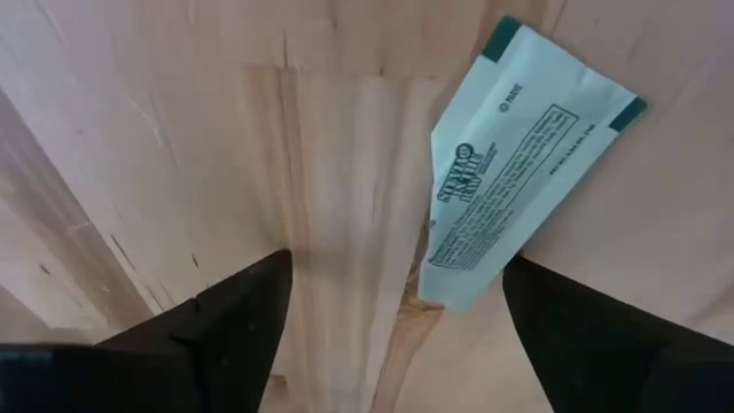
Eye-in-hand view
<question>What is the distance between the camera and the surface at (x=406, y=225)?
(1) 0.101 m
(2) 0.163 m
(3) 0.264 m
(4) 0.428 m</question>
<answer>(1)</answer>
<question>I'd like the distance from the camera to the surface at (x=120, y=187).
(1) 0.093 m
(2) 0.197 m</question>
<answer>(1)</answer>
<question>depth from camera for the surface at (x=313, y=308)
(1) 0.076 m
(2) 0.133 m
(3) 0.234 m</question>
<answer>(2)</answer>
<question>So how far away from us is the surface at (x=474, y=279) in this picture?
(1) 0.061 m
(2) 0.113 m</question>
<answer>(2)</answer>
<question>How far away from the viewer does the surface at (x=155, y=225) sit?
(1) 0.103 m
(2) 0.063 m</question>
<answer>(1)</answer>
<question>At what distance from the camera does the surface at (x=618, y=26) appear?
(1) 0.042 m
(2) 0.063 m</question>
<answer>(2)</answer>
